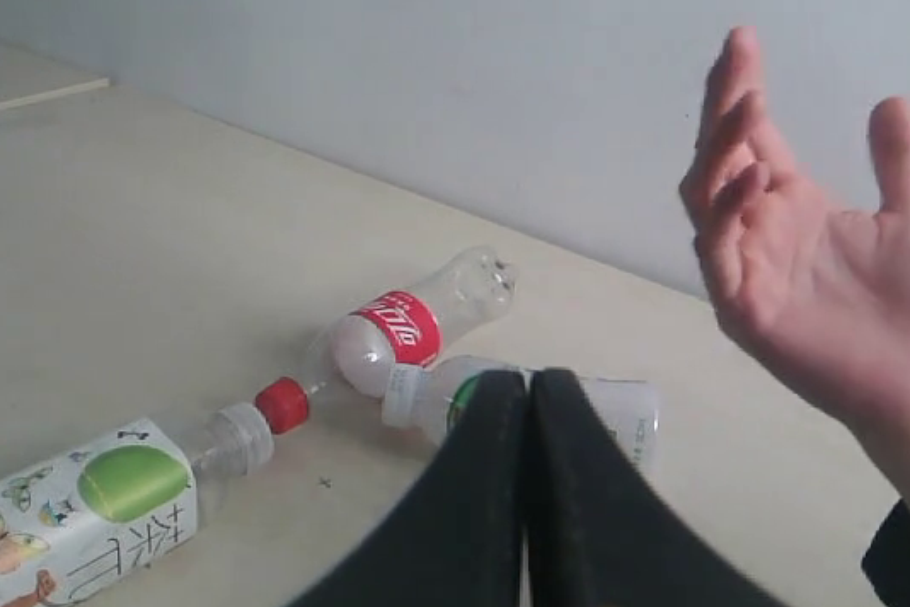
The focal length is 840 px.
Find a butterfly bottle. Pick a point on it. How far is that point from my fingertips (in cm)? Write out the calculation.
Where the fingertips would meet: pixel (533, 436), depth ~ 12.0 cm
Butterfly bottle: pixel (106, 507), depth ~ 41.5 cm
Ahead = object depth - fingertip depth = 41.5 - 12.0 = 29.5 cm
Right of the fingertips ~ -20.5 cm
Down from the fingertips ~ 11.6 cm
Straight-line distance = sqrt(ahead**2 + right**2 + down**2) = sqrt(29.5**2 + (-20.5)**2 + 11.6**2) = 37.7 cm
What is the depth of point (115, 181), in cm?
83.1
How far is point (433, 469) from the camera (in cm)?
8.8
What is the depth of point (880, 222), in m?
0.300
